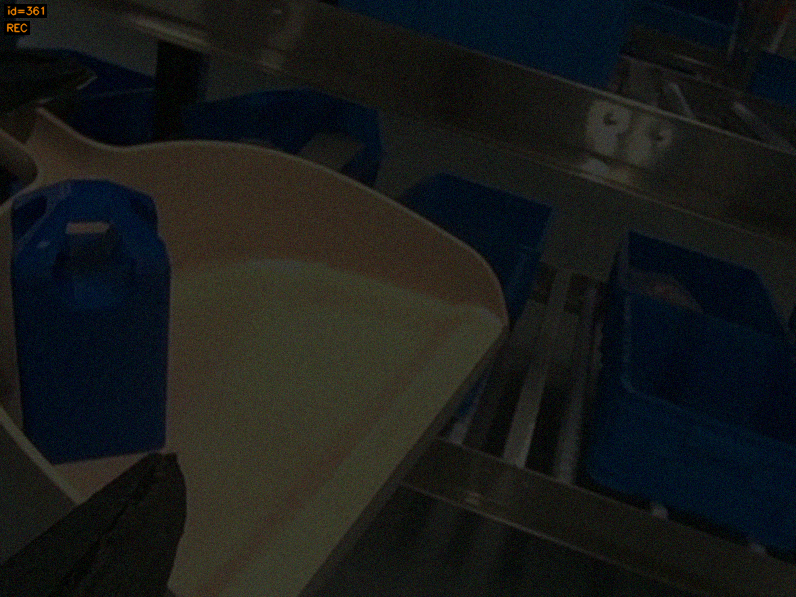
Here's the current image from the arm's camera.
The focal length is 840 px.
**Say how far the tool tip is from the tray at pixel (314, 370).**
26.3 cm

